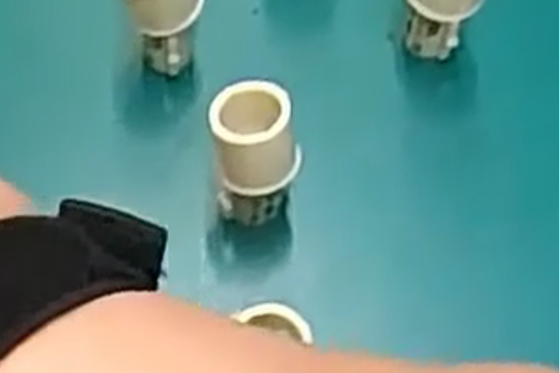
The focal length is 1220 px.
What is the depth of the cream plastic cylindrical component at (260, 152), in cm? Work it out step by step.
Edges: (247, 80), (263, 225)
Physical size ≈ 3.5 cm
Size in pixels = sqrt((263 - 247)^2 + (225 - 80)^2) = 146 px
Distance = focal length * physical size / size in pixels = 1220 * 3.5 / 146 = 29.2 cm
